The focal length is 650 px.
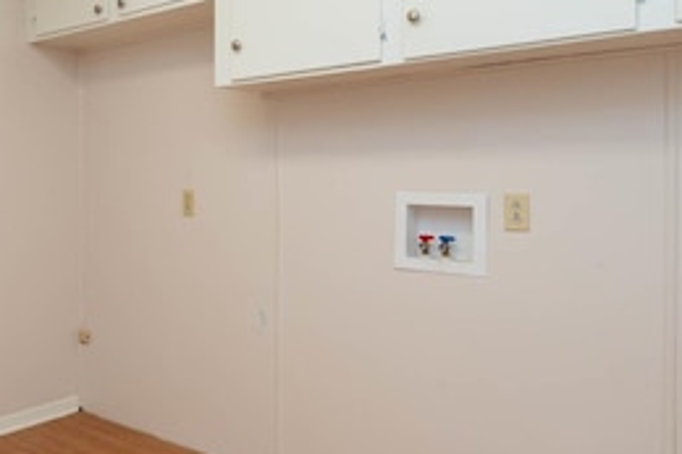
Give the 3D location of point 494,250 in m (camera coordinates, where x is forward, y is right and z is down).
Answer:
(2.16, 0.43, 0.06)

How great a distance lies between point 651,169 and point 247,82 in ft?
4.05

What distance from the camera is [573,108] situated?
2034 millimetres

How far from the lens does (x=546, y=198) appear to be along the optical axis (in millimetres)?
2080

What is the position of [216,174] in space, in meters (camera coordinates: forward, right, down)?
(2.69, -0.56, -0.23)

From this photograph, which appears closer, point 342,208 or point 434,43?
point 434,43

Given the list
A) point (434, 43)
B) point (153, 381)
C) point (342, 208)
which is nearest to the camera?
point (434, 43)

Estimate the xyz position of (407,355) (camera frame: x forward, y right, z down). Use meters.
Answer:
(2.32, 0.19, 0.42)

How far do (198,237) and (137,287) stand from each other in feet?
1.53

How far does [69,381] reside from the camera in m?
3.15

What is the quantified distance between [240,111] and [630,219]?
55.9 inches

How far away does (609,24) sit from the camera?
67.5 inches

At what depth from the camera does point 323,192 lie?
96.0 inches

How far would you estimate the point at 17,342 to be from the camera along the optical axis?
289cm

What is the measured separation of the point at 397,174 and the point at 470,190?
0.25 meters

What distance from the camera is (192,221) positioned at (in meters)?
2.77

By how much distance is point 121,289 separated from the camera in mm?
3018

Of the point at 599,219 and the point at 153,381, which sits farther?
the point at 153,381

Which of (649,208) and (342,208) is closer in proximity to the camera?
(649,208)

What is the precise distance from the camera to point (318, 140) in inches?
96.4

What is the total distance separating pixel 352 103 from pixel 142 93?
43.7 inches

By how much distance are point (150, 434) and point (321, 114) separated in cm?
168

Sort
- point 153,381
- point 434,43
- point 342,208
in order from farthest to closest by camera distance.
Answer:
point 153,381
point 342,208
point 434,43
